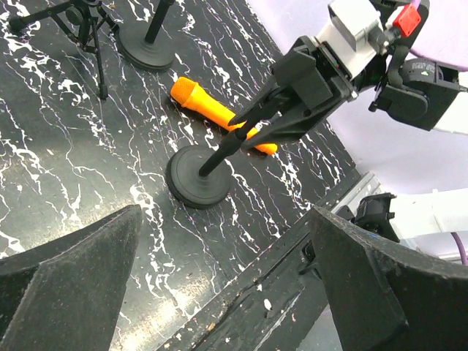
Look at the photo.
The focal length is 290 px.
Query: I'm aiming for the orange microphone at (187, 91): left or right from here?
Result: left
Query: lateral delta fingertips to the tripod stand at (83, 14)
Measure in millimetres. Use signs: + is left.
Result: +197
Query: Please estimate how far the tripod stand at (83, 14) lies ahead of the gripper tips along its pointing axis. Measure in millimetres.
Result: 337
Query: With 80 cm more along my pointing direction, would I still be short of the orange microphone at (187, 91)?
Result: No
